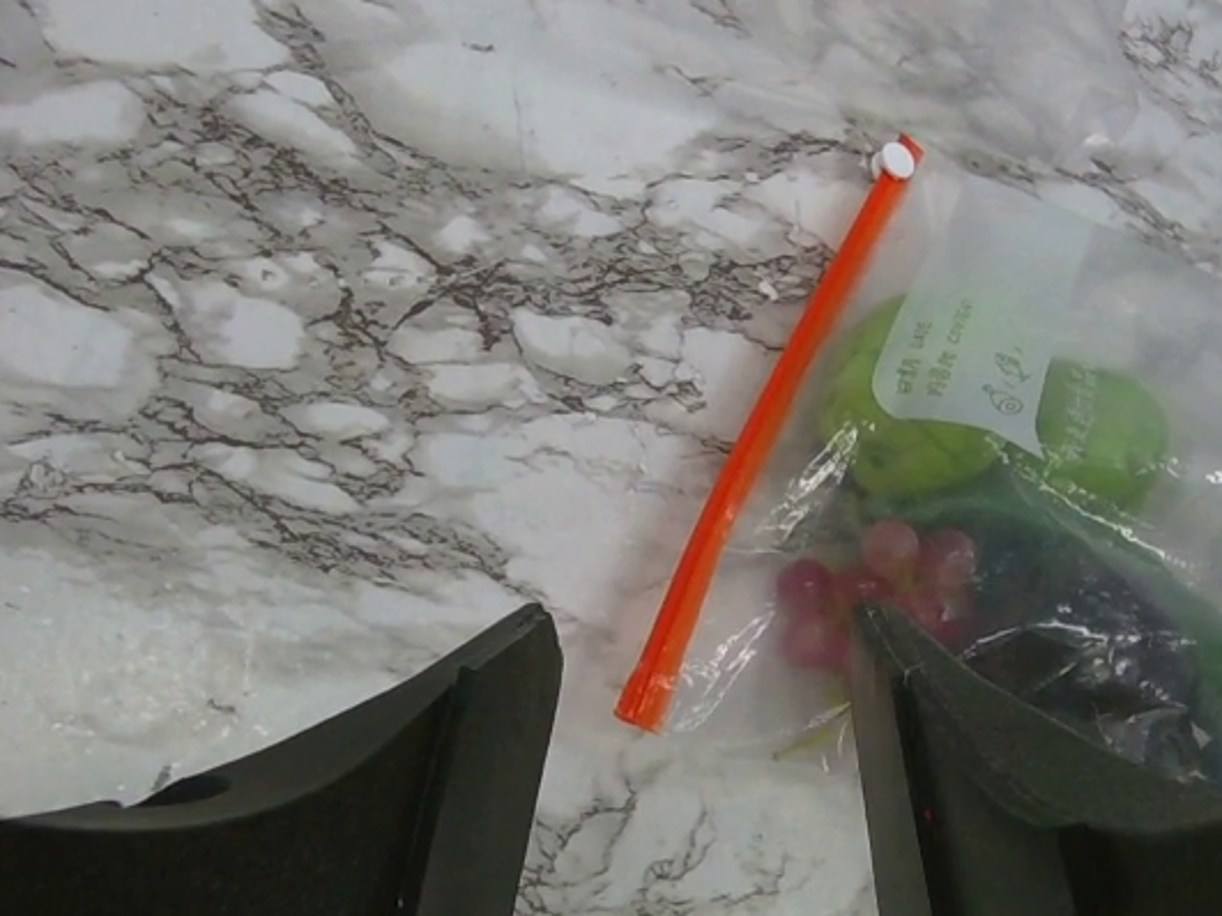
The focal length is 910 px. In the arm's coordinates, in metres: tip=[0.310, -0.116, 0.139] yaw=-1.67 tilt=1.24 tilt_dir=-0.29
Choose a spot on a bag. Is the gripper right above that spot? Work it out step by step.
Bag: pixel (1036, 438)
Spot straight below the gripper: (505, 697)
Gap right in the picture ≈ 0.131 m
Gap up in the picture ≈ 0.073 m
Picture right, in the arm's axes = (cos(yaw), sin(yaw)) = (cos(-1.67), sin(-1.67)) = (-0.099, -0.995)
Picture up, in the arm's axes = (-sin(yaw), cos(yaw)) = (0.995, -0.099)
Move = gap right × picture right + gap up × picture up = 0.131 × (-0.099, -0.995) + 0.073 × (0.995, -0.099) = (0.060, -0.138) m
Target = tip + move = (0.310, -0.116) + (0.060, -0.138) = (0.370, -0.254) m
Distance to move = √(0.060² + (-0.138)²) = 0.150 m
Lined up (within 0.02 m)? 0.150 ≥ 0.02, so no
